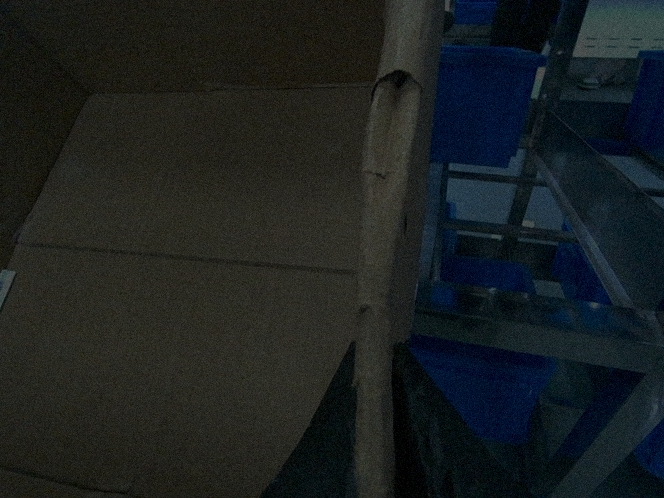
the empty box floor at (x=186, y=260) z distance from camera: 28.6 centimetres.
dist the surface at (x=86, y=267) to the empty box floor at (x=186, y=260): 7.8 centimetres.
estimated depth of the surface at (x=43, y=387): 27.1 centimetres.
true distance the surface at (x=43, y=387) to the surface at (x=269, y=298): 16.1 centimetres.
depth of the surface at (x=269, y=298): 26.5 centimetres.
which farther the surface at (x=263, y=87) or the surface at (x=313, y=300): The surface at (x=263, y=87).
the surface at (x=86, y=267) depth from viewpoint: 29.9 centimetres.
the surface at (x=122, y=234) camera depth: 30.5 centimetres.
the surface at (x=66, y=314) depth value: 28.8 centimetres.
